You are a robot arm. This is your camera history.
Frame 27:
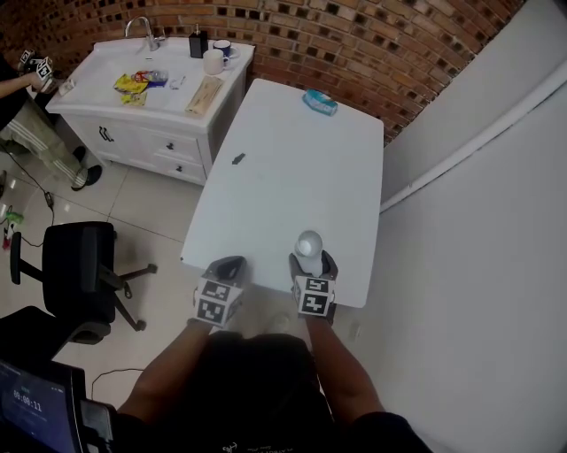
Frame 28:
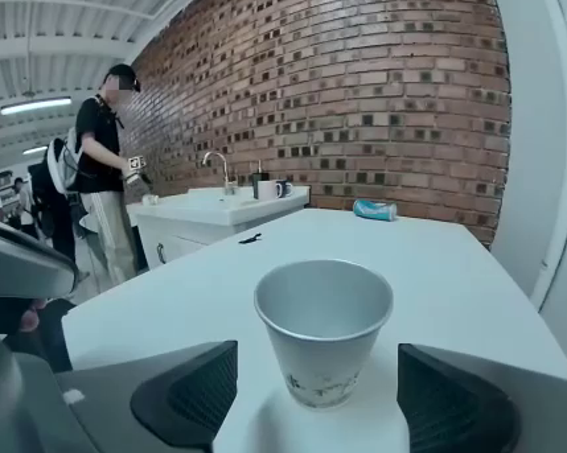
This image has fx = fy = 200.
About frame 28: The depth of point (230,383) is 2.9 in.
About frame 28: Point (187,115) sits 54.5 in from the camera.
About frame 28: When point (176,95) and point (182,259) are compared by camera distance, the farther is point (176,95).
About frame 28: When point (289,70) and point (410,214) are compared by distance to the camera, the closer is point (410,214).
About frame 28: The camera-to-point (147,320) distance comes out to 7.9 in.
